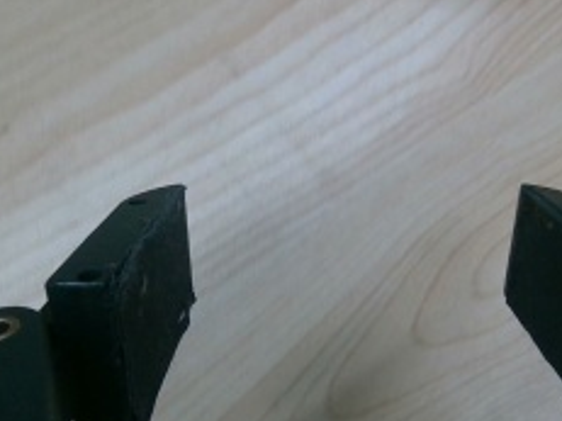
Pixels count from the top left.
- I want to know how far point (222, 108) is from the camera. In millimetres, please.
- It's 174 millimetres away.
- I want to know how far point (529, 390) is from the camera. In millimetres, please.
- It's 133 millimetres away.
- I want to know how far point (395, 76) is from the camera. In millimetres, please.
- It's 174 millimetres away.
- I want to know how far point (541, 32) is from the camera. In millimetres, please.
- It's 177 millimetres away.
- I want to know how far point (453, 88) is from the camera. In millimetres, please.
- It's 171 millimetres away.
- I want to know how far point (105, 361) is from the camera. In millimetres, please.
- It's 76 millimetres away.
